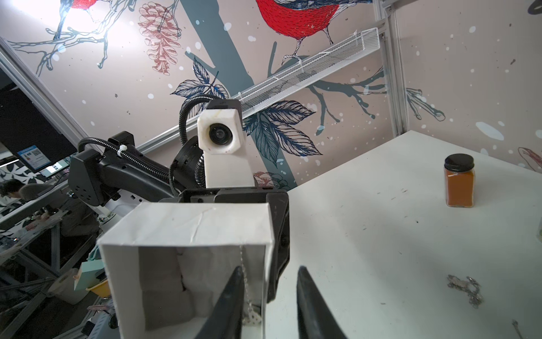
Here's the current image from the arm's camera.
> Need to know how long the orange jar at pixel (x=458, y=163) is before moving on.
Tip to tip, the orange jar at pixel (x=458, y=163) measures about 11.0 centimeters.
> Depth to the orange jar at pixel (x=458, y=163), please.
The orange jar at pixel (x=458, y=163) sits 37.7 centimeters from the camera.
